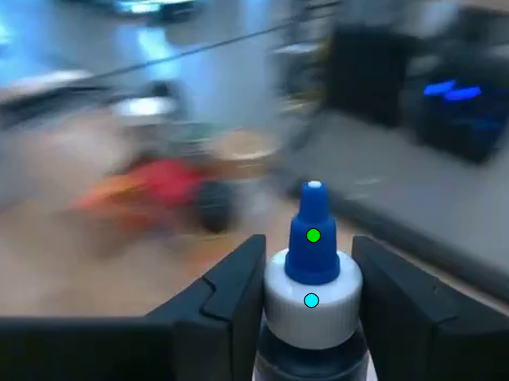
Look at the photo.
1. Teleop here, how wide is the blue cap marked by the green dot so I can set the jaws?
1.1 centimetres
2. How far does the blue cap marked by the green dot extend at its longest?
2.6 centimetres
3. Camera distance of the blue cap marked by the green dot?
8.5 centimetres
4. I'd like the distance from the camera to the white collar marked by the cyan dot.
8.5 centimetres
